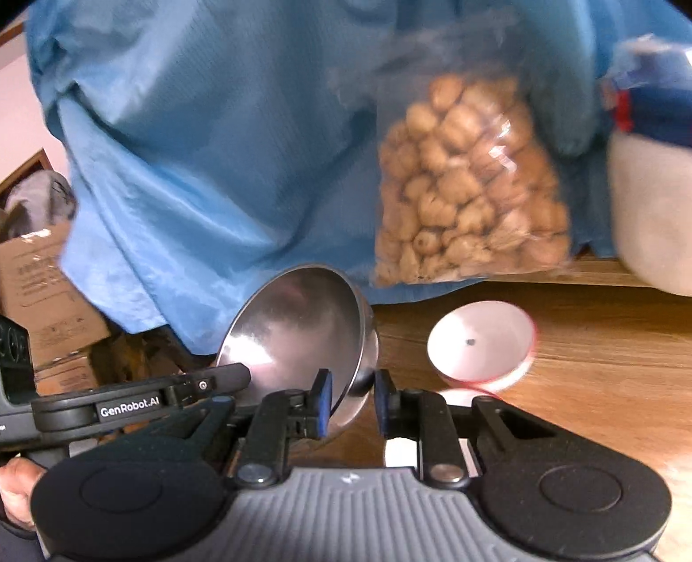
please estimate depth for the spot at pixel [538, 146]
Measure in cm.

19.1 cm.

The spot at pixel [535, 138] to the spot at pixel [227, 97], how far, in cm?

27.9 cm.

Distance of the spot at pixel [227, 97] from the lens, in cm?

27.6 cm.

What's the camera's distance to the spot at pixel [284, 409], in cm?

8.4 cm.

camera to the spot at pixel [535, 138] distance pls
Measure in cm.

19.0 cm.

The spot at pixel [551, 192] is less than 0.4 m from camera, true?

Yep.

